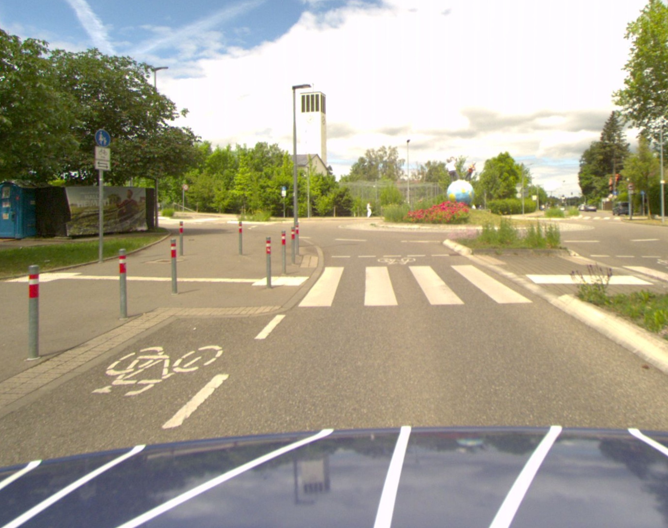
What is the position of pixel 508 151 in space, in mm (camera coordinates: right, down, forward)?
(25271, -15980, 58973)

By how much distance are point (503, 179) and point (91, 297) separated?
191 ft

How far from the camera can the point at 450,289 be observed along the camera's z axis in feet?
27.3

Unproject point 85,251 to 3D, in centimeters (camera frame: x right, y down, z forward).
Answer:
(-723, -49, 1489)

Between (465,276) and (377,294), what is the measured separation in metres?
2.51

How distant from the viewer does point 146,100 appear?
1915 centimetres

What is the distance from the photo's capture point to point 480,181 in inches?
2159

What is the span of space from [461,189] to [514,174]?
137 ft

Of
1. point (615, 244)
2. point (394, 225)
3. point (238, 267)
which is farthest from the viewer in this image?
point (394, 225)

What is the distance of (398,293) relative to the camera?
27.0 feet

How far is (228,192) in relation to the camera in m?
52.0

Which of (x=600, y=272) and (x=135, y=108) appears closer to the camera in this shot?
(x=600, y=272)

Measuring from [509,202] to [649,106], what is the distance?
20110mm

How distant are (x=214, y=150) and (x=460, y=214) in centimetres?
3991

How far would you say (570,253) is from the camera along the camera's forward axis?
12929 mm

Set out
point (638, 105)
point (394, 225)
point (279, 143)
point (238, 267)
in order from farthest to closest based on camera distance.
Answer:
1. point (279, 143)
2. point (638, 105)
3. point (394, 225)
4. point (238, 267)

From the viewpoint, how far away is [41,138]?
11.3m

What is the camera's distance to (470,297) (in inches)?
294

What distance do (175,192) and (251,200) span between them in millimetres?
8762

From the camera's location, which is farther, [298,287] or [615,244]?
[615,244]

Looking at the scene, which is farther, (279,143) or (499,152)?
(279,143)

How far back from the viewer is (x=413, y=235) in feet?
67.2

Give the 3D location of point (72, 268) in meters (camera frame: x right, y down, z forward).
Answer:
(-6.10, 0.00, 12.09)
